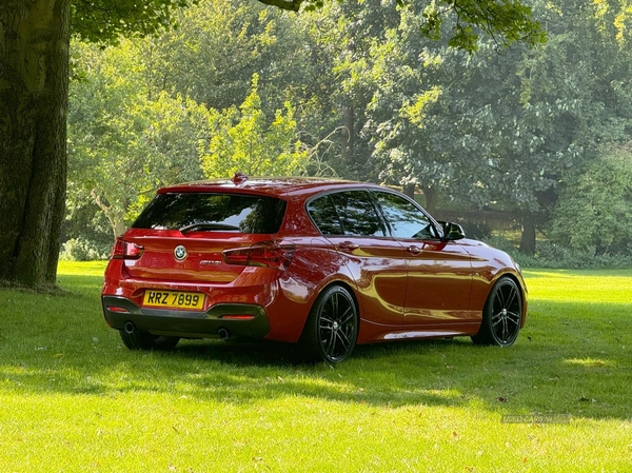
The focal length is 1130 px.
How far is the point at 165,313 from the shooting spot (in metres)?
9.35

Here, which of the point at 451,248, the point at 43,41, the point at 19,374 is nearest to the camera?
the point at 19,374

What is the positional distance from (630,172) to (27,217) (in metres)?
49.7

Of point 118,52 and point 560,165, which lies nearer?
point 118,52

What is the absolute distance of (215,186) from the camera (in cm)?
978

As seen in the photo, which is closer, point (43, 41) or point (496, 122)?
point (43, 41)

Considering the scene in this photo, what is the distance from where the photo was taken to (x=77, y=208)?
5288cm

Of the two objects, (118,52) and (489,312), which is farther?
(118,52)

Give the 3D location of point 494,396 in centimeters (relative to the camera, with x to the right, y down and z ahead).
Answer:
(130, 116, 819)

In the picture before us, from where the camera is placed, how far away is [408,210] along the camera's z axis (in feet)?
36.2

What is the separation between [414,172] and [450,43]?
42.2m

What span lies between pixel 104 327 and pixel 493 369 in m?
4.57

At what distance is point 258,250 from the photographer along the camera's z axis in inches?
359

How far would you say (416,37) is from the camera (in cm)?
5875

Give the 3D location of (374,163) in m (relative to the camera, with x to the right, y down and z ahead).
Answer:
(3.24, -4.03, 62.56)

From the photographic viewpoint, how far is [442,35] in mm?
58812

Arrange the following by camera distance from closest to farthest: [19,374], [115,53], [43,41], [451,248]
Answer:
[19,374] → [451,248] → [43,41] → [115,53]

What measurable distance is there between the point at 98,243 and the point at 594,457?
49.9m

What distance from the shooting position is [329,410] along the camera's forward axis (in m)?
7.34

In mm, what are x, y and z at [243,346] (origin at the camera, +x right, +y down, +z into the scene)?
(-694, 1054, 10852)

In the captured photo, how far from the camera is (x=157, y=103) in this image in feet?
163

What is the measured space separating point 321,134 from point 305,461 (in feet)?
198

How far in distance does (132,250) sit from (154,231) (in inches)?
10.2
